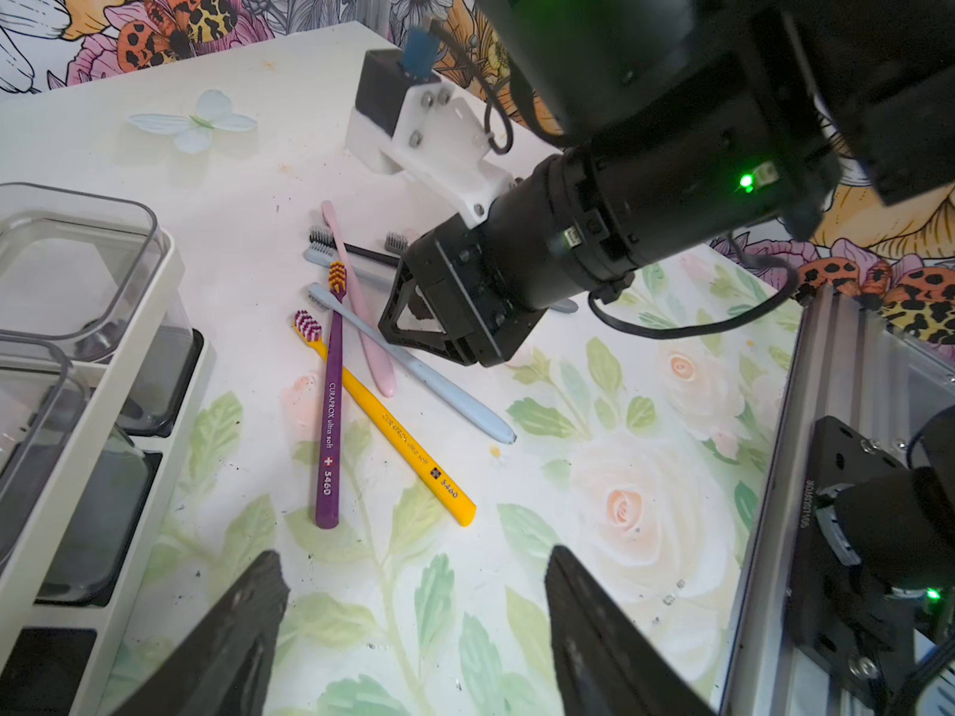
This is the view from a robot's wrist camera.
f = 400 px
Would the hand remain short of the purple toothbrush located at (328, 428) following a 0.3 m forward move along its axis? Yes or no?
no

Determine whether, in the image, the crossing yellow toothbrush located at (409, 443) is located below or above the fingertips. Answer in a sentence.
The crossing yellow toothbrush located at (409, 443) appears above the fingertips in the image.

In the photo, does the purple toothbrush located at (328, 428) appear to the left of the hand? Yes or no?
yes

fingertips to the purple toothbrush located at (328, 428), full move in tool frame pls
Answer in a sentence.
Using the gripper's own axes, the move from the fingertips to the purple toothbrush located at (328, 428) is 5.7 cm left, 7.2 cm down and 14.6 cm forward.

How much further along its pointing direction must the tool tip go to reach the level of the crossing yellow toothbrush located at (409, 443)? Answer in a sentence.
Measured along the approach axis, the fingertips are short of the crossing yellow toothbrush located at (409, 443) by 14.9 cm.

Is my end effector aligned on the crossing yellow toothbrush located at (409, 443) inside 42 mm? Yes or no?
no

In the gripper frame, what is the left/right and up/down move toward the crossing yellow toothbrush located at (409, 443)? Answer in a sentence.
To line the gripper up with the crossing yellow toothbrush located at (409, 443) in its own frame, it should move 0.6 cm left and 8.6 cm down.

